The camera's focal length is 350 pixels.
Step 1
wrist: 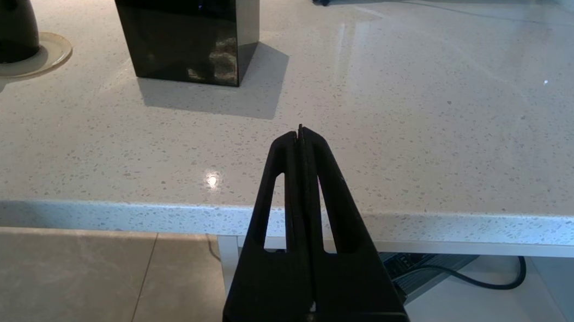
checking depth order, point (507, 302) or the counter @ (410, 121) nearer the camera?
the counter @ (410, 121)
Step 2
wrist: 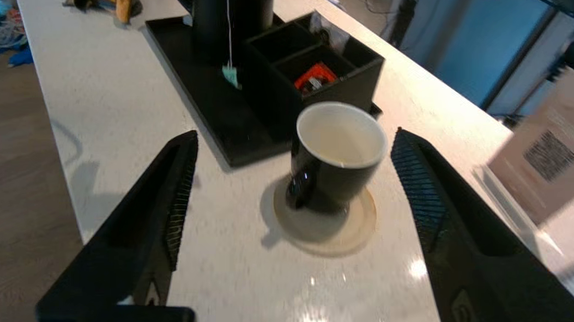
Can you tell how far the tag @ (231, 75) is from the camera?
52.3 cm
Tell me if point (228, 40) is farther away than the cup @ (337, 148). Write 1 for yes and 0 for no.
1
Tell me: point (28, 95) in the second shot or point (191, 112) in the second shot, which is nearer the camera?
point (191, 112) in the second shot
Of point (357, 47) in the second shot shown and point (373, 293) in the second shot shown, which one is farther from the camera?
point (357, 47) in the second shot shown
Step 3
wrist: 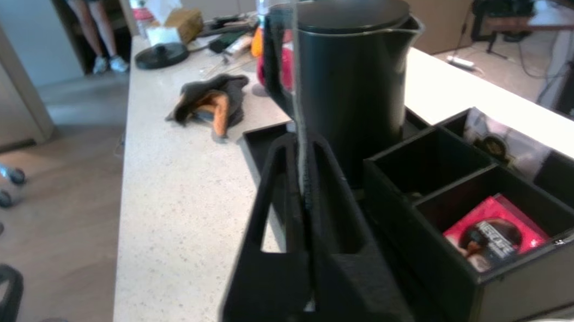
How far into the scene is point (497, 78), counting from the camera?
239.0 cm
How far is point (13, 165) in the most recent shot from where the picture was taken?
217.1 cm
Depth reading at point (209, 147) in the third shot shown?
55.3 cm
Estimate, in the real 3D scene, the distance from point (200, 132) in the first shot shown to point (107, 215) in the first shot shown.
10.9 cm
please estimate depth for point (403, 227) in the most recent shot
31.5 cm
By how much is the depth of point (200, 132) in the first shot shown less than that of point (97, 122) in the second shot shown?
12.2 cm
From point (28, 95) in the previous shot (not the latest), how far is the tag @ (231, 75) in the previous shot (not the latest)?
160.0 cm
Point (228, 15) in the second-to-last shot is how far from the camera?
51.5 cm
